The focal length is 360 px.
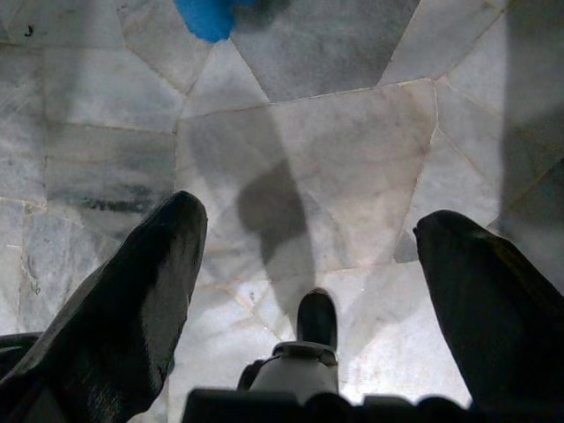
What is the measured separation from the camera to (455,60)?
2.093ft

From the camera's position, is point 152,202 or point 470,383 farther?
point 152,202

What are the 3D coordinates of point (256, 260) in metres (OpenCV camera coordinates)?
(-0.046, 0.097, 0.655)

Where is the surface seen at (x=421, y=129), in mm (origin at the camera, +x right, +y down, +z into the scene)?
(251, -141, 637)

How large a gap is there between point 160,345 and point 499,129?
709 mm

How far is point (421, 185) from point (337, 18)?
34.9 cm

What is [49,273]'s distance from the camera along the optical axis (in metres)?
0.670

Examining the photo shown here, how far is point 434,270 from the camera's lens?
92mm

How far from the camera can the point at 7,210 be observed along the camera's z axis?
0.679m

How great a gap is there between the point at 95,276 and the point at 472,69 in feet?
2.393

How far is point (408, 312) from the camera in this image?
0.650 m

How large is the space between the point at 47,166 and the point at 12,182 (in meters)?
0.073

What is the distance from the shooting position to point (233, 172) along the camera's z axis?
0.668 meters

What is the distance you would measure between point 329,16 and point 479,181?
41.2cm

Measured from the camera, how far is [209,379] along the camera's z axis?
645mm

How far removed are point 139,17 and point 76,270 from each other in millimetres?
504

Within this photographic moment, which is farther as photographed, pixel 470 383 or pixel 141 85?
pixel 141 85

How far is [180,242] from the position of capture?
8.0 centimetres

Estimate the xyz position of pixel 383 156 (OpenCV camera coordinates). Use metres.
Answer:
(0.184, -0.092, 0.641)

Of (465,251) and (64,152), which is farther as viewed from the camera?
(64,152)

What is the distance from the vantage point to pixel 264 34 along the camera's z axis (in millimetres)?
676
